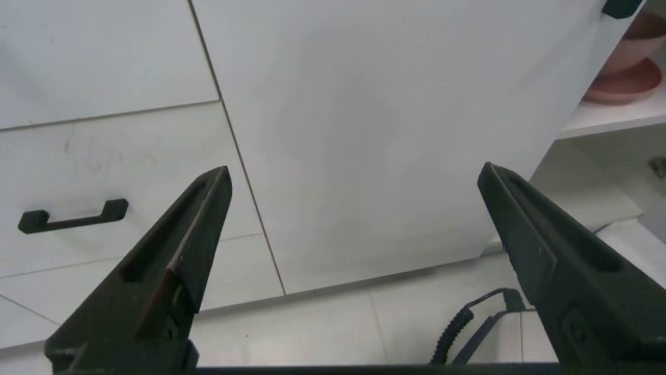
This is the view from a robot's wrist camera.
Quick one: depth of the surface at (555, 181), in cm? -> 77.0 cm.
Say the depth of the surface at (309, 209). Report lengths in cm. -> 44.4 cm.
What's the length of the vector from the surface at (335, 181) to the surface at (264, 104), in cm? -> 14.1 cm.
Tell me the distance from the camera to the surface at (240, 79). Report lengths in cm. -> 28.0 cm.
